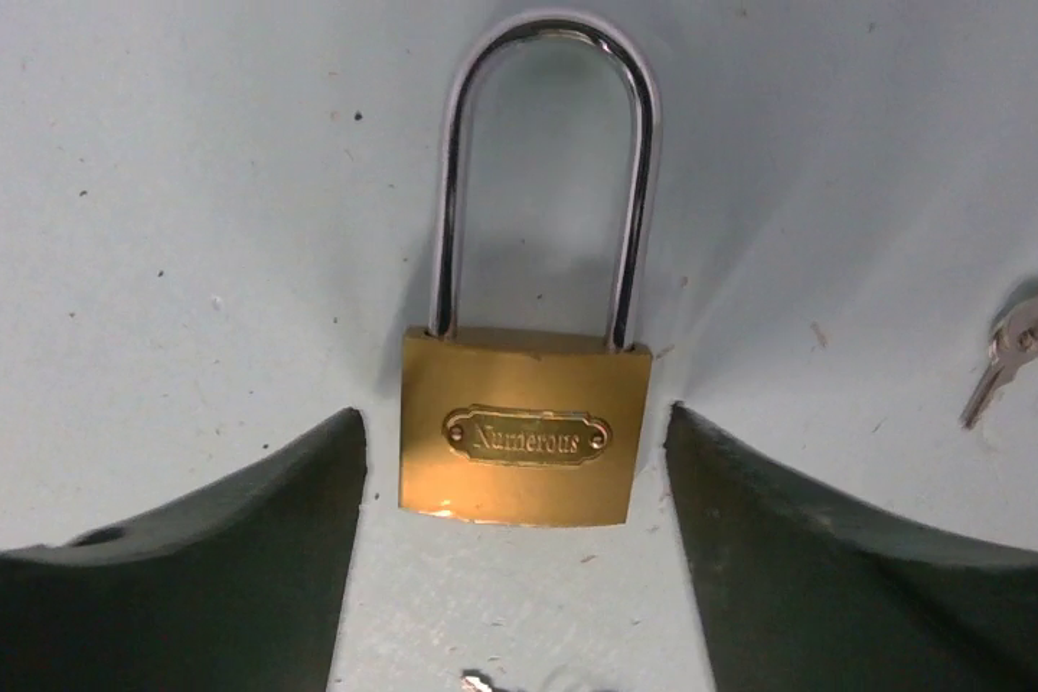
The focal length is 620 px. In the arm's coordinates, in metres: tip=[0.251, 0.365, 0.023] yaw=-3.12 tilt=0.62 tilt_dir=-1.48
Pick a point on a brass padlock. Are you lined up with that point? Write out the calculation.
Brass padlock: at (524, 400)
Spot straight below the gripper: (516, 419)
Gap right in the image ~ 0.002 m
Gap up in the image ~ 0.008 m
Image right, in the arm's axes = (cos(yaw), sin(yaw)) = (cos(-3.12), sin(-3.12)) = (-1.000, -0.022)
Image up, in the arm's axes = (-sin(yaw), cos(yaw)) = (0.022, -1.000)
Move = gap right * image right + gap up * image up = 0.002 * (-1.000, -0.022) + 0.008 * (0.022, -1.000) = (-0.002, -0.008) m
New position = tip + move = (0.251, 0.365) + (-0.002, -0.008) = (0.249, 0.357) m
Distance to move = sqrt((-0.002)**2 + (-0.008)**2) = 0.008 m
Lined up (within 0.02 m)? 0.008 < 0.02, so yes
